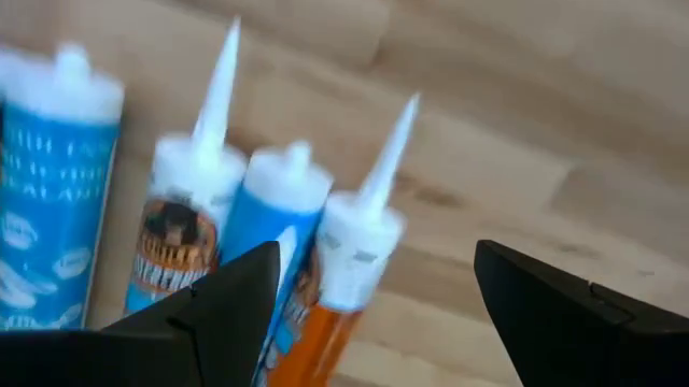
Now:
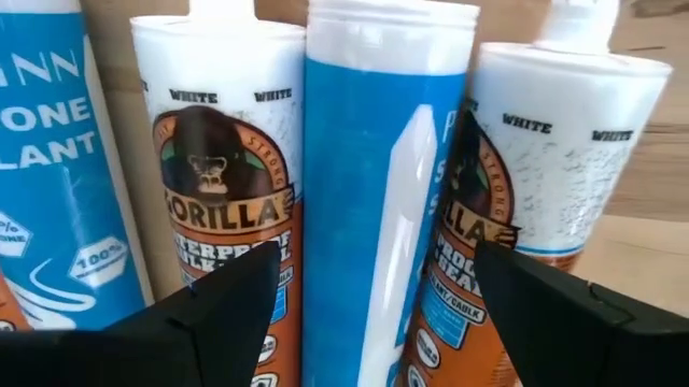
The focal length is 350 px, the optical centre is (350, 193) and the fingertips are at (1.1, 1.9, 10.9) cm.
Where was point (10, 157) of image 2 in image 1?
[53, 194]
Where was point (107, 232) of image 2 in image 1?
[84, 245]
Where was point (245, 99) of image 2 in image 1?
[207, 198]
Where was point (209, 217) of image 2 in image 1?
[165, 254]
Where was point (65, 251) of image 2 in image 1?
[54, 252]
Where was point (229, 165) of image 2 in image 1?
[186, 230]
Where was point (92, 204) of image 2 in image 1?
[82, 226]
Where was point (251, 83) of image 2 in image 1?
[212, 189]
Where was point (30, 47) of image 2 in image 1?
[89, 140]
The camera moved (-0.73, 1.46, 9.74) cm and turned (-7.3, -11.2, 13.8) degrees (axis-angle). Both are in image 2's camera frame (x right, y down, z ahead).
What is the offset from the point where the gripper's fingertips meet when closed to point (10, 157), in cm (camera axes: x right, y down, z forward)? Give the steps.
Same point in image 1: (53, 194)
Lens distortion: small
Corrected for the turn = (53, 194) rotated by (7.3, 11.2, -13.8) degrees = (158, 207)
Disparity in x = 158 - 10 = 148 px
Pixels from centre = 158 - 350 = -192 px
Depth = (focal length * move right - pixels from centre * move ahead) / disparity = (350 * (-0.73) - (-192) * 9.74) / 148 = (-255.5 - (-1870.08)) / 148 = 1614.58 / 148 = 10.9 cm
Right of the camera: about -10.8 cm
Down from the camera: about -1.2 cm
Offset = (right, down, depth) - fingertips = (-10.8, -1.2, 10.9) - (1.1, 1.9, 10.9) = (-11.9, -3.1, 0.0) cm
Between the fingers? no
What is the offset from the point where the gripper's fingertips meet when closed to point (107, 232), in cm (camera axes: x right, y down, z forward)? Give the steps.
Same point in image 1: (84, 245)
Lens distortion: small
Corrected for the turn = (84, 245) rotated by (7.3, 11.2, -13.8) degrees = (194, 243)
Disparity in x = 194 - 107 = 87 px
Pixels from centre = 194 - 350 = -156 px
Depth = (focal length * move right - pixels from centre * move ahead) / disparity = (350 * (-0.73) - (-156) * 9.74) / 87 = (-255.5 - (-1519.44)) / 87 = 1263.94 / 87 = 14.5 cm
Right of the camera = (x - centre x) * depth / focal length = (107 - 350) * 14.5 / 350 = -10.1 cm
Down from the camera = (y - centre y) * depth / focal length = (232 - 193) * 14.5 / 350 = 1.6 cm
Offset = (right, down, depth) - fingertips = (-10.1, 1.6, 14.5) - (1.1, 1.9, 10.9) = (-11.2, -0.3, 3.6) cm
Between the fingers? no
